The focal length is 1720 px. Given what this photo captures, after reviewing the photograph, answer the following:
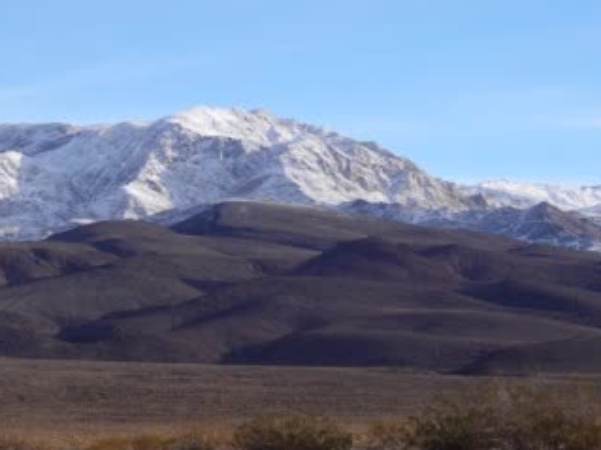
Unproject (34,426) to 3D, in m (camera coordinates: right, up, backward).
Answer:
(-10.64, -8.09, -68.24)

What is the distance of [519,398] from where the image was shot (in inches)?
1457

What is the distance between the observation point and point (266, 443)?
34.5m

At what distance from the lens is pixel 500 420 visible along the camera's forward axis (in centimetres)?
3623

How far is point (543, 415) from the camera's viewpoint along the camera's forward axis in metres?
36.5

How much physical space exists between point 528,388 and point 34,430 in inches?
1045

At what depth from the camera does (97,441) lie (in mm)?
45106

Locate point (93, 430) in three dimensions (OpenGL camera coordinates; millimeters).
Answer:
(-7889, -7828, -64960)

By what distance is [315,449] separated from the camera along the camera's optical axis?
34717 mm

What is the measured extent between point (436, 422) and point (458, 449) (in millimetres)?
899

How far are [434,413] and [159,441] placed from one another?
11.4m

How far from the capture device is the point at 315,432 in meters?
34.9

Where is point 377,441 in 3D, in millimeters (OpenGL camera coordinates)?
(2029, -5699, -45221)

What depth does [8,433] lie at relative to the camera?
4497cm

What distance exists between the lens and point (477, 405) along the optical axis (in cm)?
3668

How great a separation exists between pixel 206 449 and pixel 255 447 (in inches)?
295
